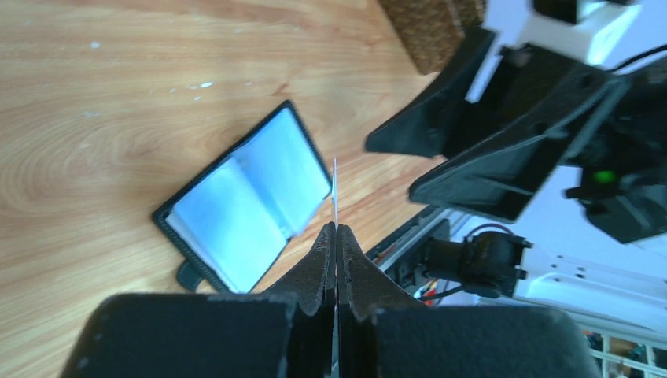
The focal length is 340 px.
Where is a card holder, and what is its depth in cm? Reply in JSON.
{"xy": [230, 220], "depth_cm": 26.2}
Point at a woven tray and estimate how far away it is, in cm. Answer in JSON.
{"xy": [429, 21], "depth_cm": 41.9}
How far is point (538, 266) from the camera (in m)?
0.45
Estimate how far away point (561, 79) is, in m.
0.19
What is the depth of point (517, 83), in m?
0.22
